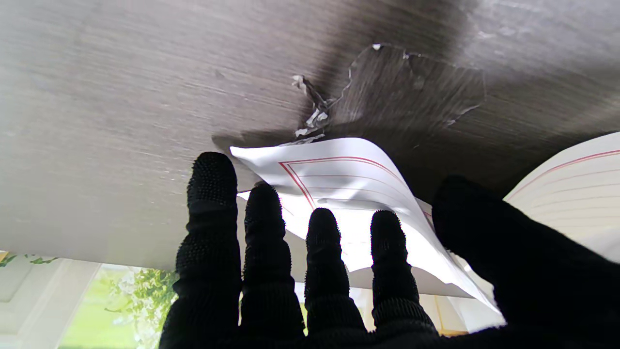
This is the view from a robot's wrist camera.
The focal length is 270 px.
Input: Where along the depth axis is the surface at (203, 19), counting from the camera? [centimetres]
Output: Somewhere near 6.9 centimetres.
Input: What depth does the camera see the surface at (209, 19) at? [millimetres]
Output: That's 69 millimetres.
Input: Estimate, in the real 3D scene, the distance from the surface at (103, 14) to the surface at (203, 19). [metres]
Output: 0.027 metres or so.
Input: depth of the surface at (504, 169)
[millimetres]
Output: 123 millimetres, roughly.
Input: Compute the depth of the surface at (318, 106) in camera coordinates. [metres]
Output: Somewhere near 0.094 metres.
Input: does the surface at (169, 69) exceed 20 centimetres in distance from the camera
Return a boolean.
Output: False
